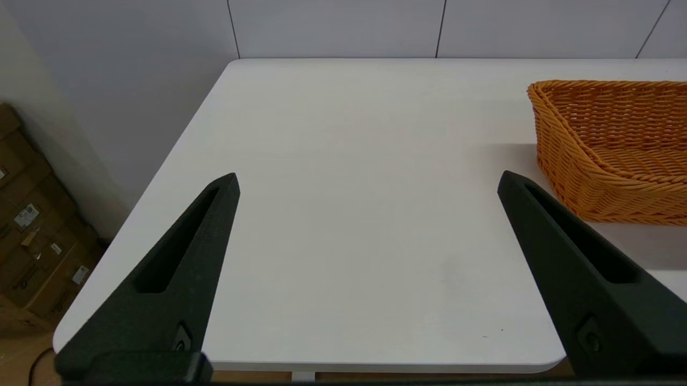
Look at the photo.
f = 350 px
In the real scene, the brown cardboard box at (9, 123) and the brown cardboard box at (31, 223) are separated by 25.9 cm, point to point.
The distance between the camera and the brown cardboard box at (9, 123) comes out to 83.5 cm.
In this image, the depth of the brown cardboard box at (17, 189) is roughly 86.3 cm.
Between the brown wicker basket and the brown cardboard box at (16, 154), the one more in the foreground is the brown wicker basket.
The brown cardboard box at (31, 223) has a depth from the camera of 90.0 cm.
